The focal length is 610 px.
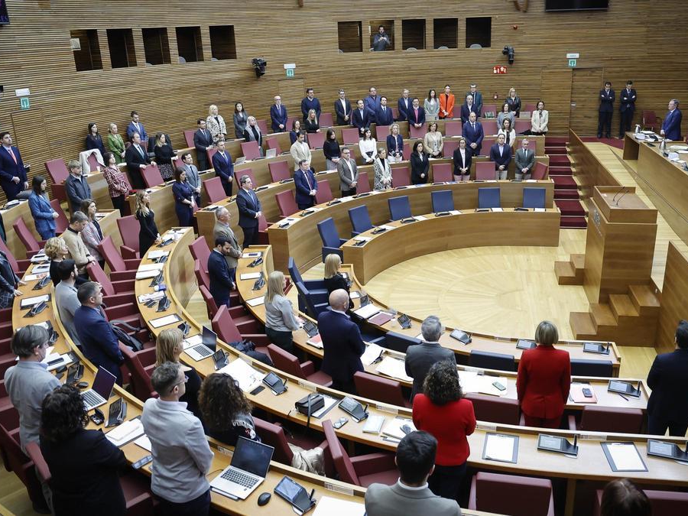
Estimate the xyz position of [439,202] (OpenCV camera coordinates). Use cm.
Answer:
(181, -104, 1143)

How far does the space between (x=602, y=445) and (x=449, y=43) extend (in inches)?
606

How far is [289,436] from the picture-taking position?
4687 mm

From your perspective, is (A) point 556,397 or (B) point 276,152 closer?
(A) point 556,397

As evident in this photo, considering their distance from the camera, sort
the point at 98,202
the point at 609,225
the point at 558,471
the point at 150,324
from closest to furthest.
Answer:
the point at 558,471 < the point at 150,324 < the point at 609,225 < the point at 98,202

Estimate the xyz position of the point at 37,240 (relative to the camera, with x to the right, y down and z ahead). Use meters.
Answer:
(-4.67, -0.27, 9.43)

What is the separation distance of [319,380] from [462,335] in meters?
1.63

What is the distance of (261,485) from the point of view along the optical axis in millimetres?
3630

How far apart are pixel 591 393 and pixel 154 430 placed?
346 cm

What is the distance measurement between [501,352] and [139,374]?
3307 millimetres

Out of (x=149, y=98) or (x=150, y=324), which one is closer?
(x=150, y=324)

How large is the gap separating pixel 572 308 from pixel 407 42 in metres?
12.0

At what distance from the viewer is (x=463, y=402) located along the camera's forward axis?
344 centimetres

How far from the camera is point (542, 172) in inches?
462

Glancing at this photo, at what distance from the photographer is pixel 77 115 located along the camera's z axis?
39.2 feet

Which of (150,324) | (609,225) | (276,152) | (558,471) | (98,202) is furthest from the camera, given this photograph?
(276,152)

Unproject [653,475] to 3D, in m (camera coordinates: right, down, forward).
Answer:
(1.96, 1.38, 3.81)

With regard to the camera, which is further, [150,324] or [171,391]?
[150,324]

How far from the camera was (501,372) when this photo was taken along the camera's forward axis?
17.2 ft

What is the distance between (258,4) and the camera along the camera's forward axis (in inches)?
575

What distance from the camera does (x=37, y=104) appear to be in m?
11.2

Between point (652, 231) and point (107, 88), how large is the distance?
34.2 feet

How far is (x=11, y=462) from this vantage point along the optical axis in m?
4.27
